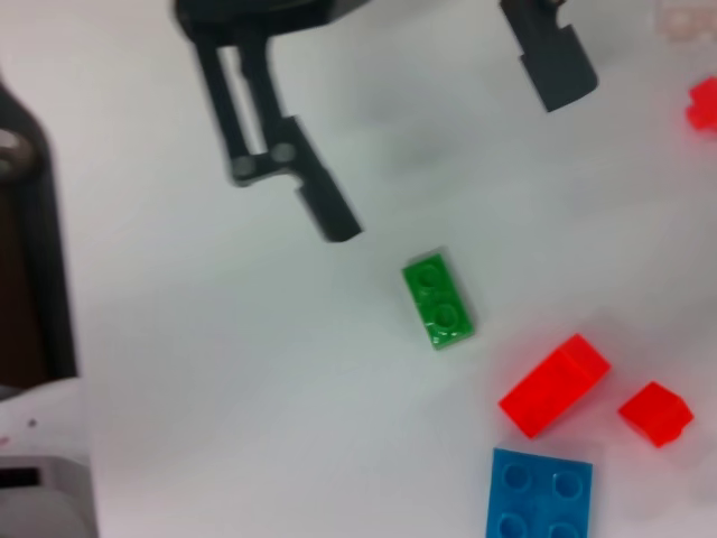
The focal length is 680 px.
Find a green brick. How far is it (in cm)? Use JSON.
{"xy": [439, 300], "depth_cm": 24.3}
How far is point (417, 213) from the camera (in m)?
0.263
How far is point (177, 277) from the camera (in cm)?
27.6
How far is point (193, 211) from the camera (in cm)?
28.3
